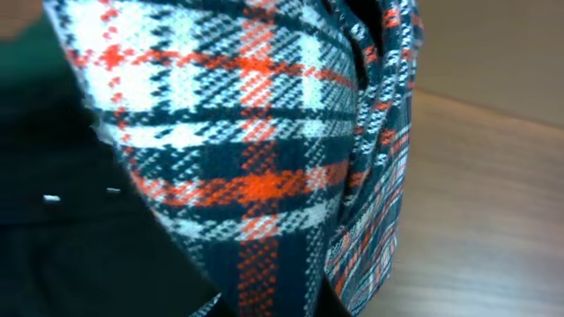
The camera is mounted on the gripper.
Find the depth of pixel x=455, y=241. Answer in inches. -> about 12.3 in
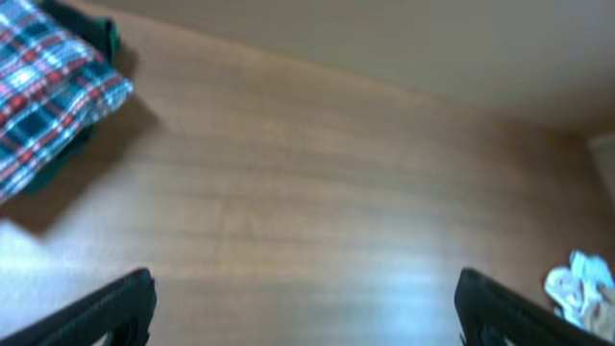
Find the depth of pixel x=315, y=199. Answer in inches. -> about 18.7 in
